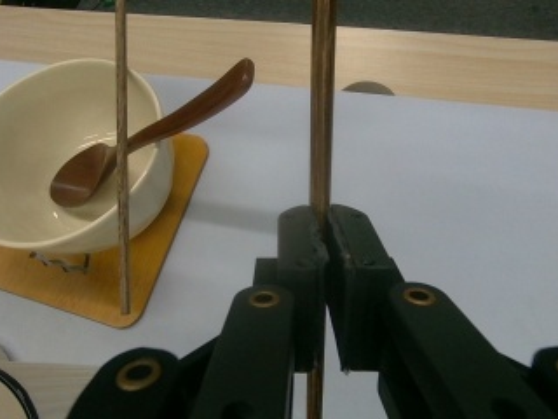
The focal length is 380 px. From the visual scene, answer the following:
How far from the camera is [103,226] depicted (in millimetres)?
192

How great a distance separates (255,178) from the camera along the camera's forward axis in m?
0.264

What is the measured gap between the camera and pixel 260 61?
334mm

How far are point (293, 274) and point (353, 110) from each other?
22.1cm

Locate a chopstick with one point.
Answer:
(321,105)

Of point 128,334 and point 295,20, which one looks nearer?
point 128,334

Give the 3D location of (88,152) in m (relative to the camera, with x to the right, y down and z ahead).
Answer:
(-0.125, -0.037, 0.251)

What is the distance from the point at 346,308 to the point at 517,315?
18.2 centimetres

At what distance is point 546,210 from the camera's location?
229 millimetres

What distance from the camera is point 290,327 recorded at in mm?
64

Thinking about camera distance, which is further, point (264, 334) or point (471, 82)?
point (471, 82)

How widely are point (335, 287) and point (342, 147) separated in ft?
0.632

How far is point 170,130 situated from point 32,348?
0.554ft

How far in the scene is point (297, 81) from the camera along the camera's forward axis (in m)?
0.321

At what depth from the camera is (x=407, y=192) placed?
24.6 cm

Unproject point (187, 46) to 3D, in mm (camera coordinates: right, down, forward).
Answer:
(-85, -152, 353)

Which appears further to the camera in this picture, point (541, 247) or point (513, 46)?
point (513, 46)

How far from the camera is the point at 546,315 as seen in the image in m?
0.207
